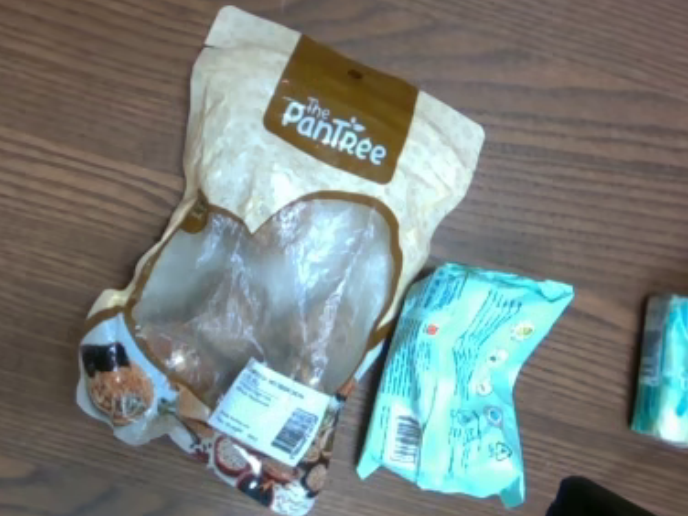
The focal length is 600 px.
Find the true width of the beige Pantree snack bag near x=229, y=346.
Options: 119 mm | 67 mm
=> 119 mm
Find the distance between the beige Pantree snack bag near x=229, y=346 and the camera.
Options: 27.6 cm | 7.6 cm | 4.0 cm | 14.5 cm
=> 27.6 cm
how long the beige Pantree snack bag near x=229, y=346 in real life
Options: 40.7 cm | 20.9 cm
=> 20.9 cm
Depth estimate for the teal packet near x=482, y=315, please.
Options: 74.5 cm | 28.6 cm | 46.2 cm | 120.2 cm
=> 28.6 cm
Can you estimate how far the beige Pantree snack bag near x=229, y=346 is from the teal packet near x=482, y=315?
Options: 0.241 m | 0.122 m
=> 0.122 m
